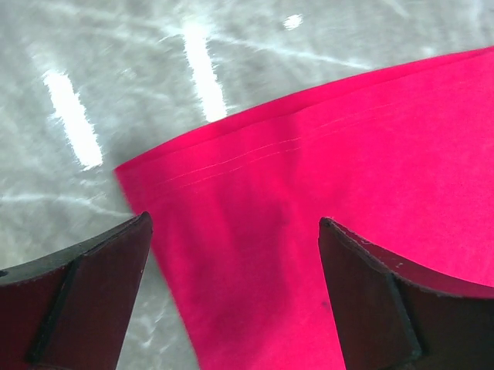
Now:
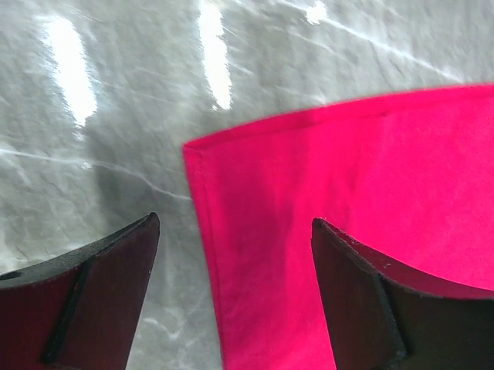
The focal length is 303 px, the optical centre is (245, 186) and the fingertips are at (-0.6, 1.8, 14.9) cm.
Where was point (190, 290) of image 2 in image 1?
[152, 299]
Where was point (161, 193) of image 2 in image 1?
[105, 213]
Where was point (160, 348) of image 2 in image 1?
[136, 357]
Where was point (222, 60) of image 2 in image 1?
[136, 90]
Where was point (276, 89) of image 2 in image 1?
[191, 106]
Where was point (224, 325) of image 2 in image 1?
[191, 328]
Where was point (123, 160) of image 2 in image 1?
[66, 190]
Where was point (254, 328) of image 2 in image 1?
[220, 328]
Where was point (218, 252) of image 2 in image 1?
[170, 260]
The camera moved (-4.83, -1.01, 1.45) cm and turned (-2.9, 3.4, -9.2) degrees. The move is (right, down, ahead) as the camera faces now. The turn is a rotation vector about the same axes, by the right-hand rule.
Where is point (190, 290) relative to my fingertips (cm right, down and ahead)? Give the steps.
In image 1: (152, 299)
Lens distortion: small
Without the rotation = (152, 299) rotated by (2.9, -3.4, 9.2) degrees = (118, 266)
Parallax in x = 118 - 190 = -72 px
Pixels from centre = 118 - 245 = -127 px
Depth = (focal length * move right - pixels from centre * move ahead) / parallax = (303 * (-4.83) - (-127) * 1.45) / (-72) = (-1463.49 - (-184.15)) / (-72) = -1279.34 / (-72) = 17.8 cm
Right of the camera = (x - centre x) * depth / focal length = (190 - 245) * 17.8 / 303 = -3.2 cm
Down from the camera = (y - centre y) * depth / focal length = (290 - 186) * 17.8 / 303 = 6.1 cm
From the fingertips = (right, down, depth) - fingertips = (-3.2, 6.1, 17.8) - (-0.6, 1.8, 14.9) = (-2.6, 4.3, 2.9) cm
If I closed now, would that point be between the fingertips? no
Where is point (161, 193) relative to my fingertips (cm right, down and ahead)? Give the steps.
In image 1: (105, 213)
Lens distortion: small
Without the rotation = (105, 213) rotated by (2.9, -3.4, 9.2) degrees = (81, 173)
Parallax in x = 81 - 161 = -80 px
Pixels from centre = 81 - 245 = -164 px
Depth = (focal length * move right - pixels from centre * move ahead) / parallax = (303 * (-4.83) - (-164) * 1.45) / (-80) = (-1463.49 - (-237.8)) / (-80) = -1225.69 / (-80) = 15.3 cm
Right of the camera = (x - centre x) * depth / focal length = (161 - 245) * 15.3 / 303 = -4.2 cm
Down from the camera = (y - centre y) * depth / focal length = (193 - 186) * 15.3 / 303 = 0.4 cm
From the fingertips = (right, down, depth) - fingertips = (-4.2, 0.4, 15.3) - (-0.6, 1.8, 14.9) = (-3.6, -1.4, 0.4) cm
If I closed now, would that point be between the fingertips? maybe
